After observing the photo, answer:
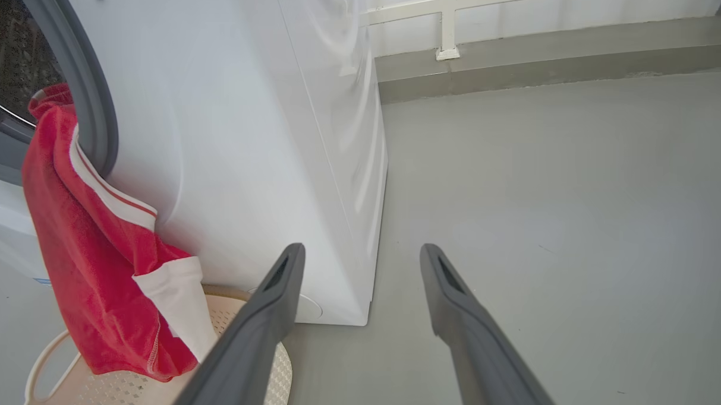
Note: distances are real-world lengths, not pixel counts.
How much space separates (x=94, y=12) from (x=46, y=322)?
0.760 metres

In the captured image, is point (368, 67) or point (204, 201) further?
point (368, 67)

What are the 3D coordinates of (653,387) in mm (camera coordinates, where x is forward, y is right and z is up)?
(324, 335, -211)

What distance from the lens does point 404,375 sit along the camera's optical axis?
38.6cm

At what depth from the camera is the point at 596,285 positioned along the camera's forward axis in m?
0.419

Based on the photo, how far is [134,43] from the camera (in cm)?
18.2

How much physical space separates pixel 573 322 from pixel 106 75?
0.567 m

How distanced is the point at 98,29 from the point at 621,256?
0.652 meters

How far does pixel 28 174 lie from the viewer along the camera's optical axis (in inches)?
11.17

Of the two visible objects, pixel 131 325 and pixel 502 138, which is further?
pixel 502 138

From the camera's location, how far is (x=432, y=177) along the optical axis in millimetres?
656

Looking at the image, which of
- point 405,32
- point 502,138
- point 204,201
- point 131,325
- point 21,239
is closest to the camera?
point 204,201

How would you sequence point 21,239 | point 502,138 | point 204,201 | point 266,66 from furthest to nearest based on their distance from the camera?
1. point 502,138
2. point 21,239
3. point 204,201
4. point 266,66

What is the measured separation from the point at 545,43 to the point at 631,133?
43.6cm

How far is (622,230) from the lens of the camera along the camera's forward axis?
47.3 cm

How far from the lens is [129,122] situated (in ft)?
0.763

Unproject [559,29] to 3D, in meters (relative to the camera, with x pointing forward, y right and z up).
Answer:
(0.963, 0.655, 0.569)

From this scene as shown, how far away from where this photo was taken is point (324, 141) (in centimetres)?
26.7

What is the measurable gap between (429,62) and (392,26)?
17.6 cm

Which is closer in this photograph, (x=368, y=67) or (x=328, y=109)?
(x=328, y=109)

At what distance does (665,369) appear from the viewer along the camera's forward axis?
333mm

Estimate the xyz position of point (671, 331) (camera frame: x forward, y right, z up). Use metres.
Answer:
(0.358, 0.390, -0.162)

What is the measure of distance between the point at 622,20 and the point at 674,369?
3.601 ft
